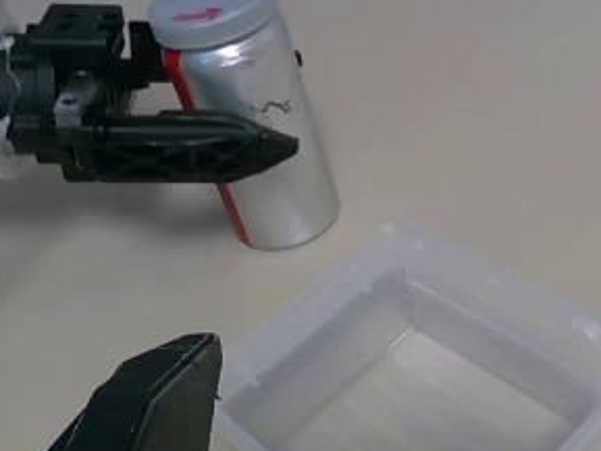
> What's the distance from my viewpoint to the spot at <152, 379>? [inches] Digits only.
4.0
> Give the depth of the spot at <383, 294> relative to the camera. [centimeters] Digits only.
31.4
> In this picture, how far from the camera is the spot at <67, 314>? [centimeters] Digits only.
38.1
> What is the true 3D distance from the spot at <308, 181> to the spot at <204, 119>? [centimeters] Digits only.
5.9
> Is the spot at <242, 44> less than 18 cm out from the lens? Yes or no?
no
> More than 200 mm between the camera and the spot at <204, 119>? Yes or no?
yes
